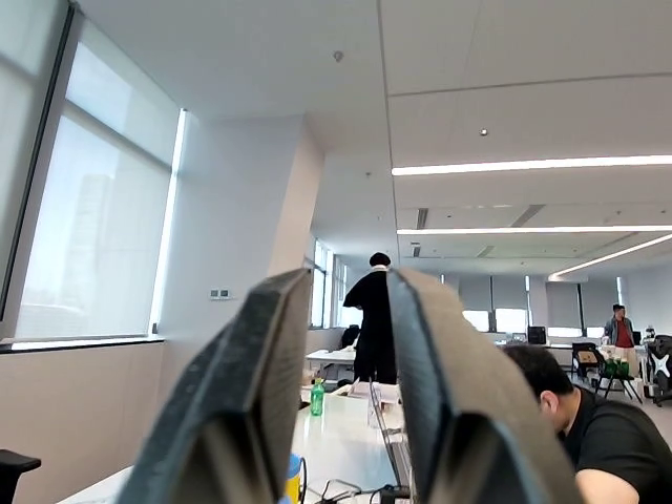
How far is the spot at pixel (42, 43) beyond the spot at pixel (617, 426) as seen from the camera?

92.7cm.

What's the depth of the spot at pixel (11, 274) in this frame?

156.7cm.

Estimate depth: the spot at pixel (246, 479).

6.3cm.

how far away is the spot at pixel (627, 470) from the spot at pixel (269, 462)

92.0cm.

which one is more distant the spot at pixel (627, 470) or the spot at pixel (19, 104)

The spot at pixel (19, 104).

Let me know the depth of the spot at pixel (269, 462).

6.7cm.

